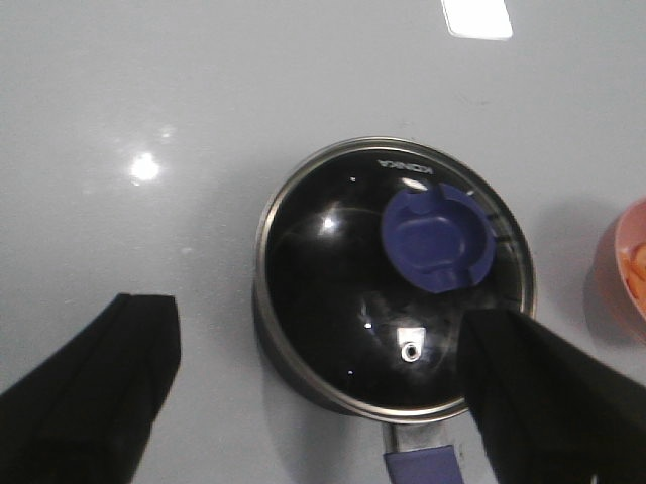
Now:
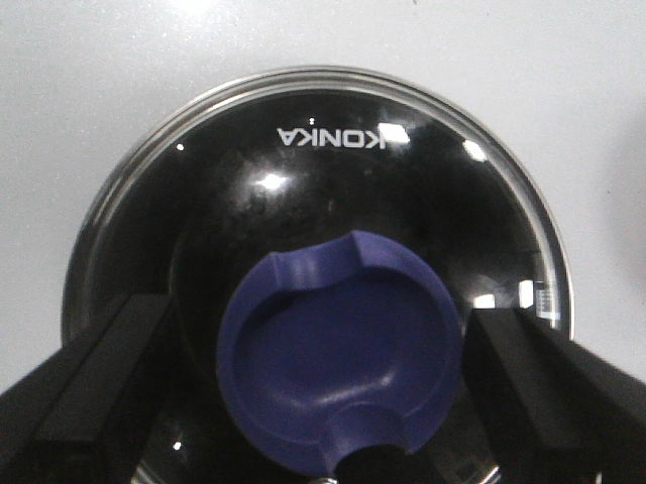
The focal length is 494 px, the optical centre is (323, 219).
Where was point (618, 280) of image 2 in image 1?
[546, 309]
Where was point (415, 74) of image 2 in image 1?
hidden
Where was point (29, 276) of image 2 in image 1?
[158, 280]
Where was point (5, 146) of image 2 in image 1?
[153, 195]
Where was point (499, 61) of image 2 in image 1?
hidden
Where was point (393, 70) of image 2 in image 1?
hidden
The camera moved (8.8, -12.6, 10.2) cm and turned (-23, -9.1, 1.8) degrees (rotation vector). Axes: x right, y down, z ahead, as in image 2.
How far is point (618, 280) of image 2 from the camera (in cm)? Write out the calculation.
In image 1: (546, 309)
Lens distortion: small
With the camera's turn undone = (546, 309) rotated by (23, 9.1, -1.8) degrees = (652, 97)
Shift in y = 97 - 280 = -183 px
Pixels from centre = 97 - 219 = -122 px
Depth = (focal length × move down - pixels from centre × move ahead) / shift = (494 × (-12.6) - (-122) × 10.2) / (-183) = (-6224.4 - (-1244.4)) / (-183) = -4980 / (-183) = 27.2 cm
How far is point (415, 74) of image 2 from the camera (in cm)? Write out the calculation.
In image 1: hidden, so can't triangulate
Depth ≈ 26.3 cm
